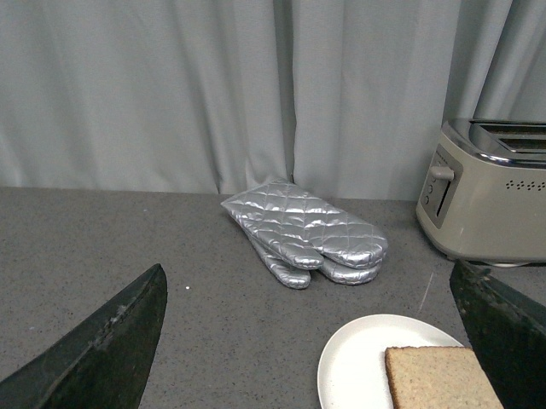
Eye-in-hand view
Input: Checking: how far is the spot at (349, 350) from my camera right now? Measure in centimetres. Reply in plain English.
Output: Seen from the camera, the spot at (349, 350) lies at a depth of 39.6 cm.
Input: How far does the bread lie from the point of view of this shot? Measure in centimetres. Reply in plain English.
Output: As far as I can tell, the bread is 35.4 cm from the camera.
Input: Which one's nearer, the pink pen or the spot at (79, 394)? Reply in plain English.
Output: No pink pen in view, so I can't say.
